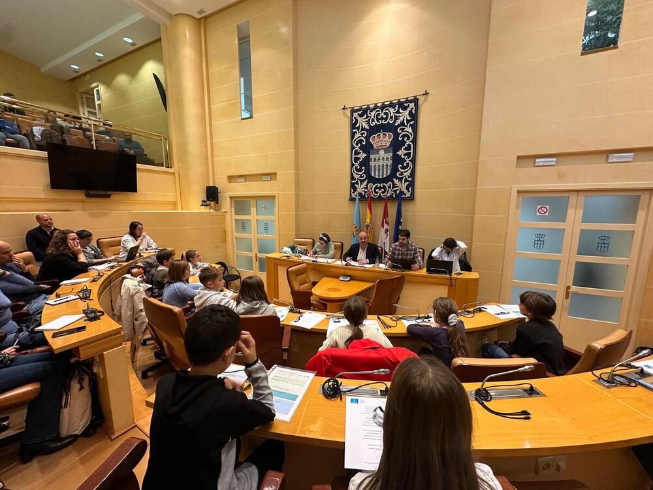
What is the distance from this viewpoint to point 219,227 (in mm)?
7168

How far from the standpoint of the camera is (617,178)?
11.5 ft

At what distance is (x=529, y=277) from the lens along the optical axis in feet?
13.9

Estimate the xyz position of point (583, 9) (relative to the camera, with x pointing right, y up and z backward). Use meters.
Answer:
(3.42, 3.13, -3.47)

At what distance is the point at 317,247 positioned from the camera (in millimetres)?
5375

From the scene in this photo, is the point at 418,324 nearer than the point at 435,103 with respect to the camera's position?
Yes

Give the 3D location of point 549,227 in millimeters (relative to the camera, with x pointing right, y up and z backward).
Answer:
(3422, 266, -4004)

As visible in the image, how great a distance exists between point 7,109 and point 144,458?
273 inches

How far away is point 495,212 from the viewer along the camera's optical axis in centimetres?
429

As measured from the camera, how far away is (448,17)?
462cm

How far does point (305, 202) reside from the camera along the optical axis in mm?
6281

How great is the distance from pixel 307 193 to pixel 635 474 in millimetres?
5829

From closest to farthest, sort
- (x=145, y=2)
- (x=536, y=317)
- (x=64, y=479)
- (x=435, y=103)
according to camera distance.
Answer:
(x=64, y=479)
(x=536, y=317)
(x=435, y=103)
(x=145, y=2)

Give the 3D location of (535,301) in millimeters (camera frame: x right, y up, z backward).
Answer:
(1769, -477, -2205)

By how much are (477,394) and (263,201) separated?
20.2ft

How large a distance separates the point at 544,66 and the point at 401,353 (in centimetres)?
471

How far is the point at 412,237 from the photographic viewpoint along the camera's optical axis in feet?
18.2

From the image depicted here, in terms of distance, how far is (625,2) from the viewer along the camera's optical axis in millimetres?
3246

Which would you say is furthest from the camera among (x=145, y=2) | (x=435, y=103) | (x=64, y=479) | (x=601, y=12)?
(x=145, y=2)

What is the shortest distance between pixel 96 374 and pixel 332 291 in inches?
102

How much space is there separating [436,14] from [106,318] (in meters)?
6.64

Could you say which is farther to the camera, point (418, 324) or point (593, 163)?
point (593, 163)

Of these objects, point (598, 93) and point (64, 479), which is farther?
point (598, 93)
